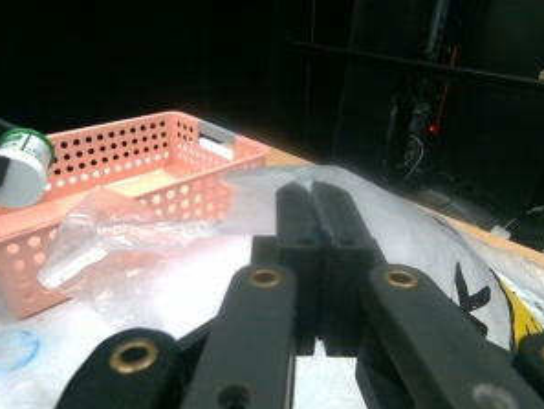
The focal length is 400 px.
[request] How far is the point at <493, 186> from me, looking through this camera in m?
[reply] roughly 1.759 m
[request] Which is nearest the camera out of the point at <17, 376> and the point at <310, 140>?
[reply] the point at <17, 376>
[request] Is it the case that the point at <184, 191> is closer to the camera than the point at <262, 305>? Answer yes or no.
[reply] no
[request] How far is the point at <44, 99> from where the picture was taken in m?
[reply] roughly 1.080 m
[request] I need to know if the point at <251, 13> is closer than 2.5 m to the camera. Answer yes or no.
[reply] yes
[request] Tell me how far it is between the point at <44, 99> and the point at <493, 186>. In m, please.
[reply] roughly 1.756 m
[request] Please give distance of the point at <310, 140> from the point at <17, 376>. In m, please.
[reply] roughly 1.413 m
